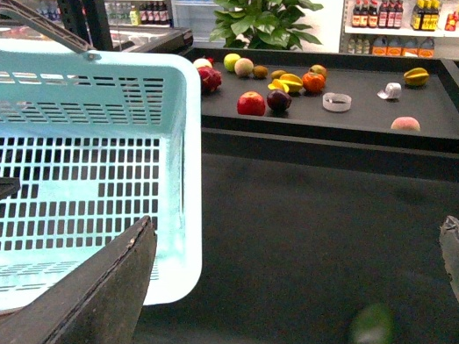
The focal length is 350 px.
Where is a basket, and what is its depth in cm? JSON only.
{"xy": [96, 128], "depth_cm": 52.7}
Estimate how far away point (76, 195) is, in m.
0.517
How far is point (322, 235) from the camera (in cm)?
69.4
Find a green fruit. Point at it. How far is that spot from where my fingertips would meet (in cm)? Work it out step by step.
Where the fingertips would meet: at (288, 224), depth ≈ 10.0 cm
Green fruit: at (370, 330), depth ≈ 47.6 cm
Forward = object depth − fingertip depth = 47.6 − 10.0 = 37.6 cm
Right of the fingertips ≈ 14.3 cm
Down from the fingertips ≈ 23.1 cm
Straight-line distance = √(forward² + right² + down²) = √(37.6² + 14.3² + 23.1²) = 46.4 cm
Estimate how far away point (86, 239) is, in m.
0.499
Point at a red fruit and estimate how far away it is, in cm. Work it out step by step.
Location: (252, 102)
Opposite edges: (237, 103), (264, 103)
Size in the image = 264 − 237 = 27 px
Actual size ≈ 8.9 cm
Distance from the camera = focal length × actual size / size in the image = 350 × 8.9 / 27 = 115.4 cm
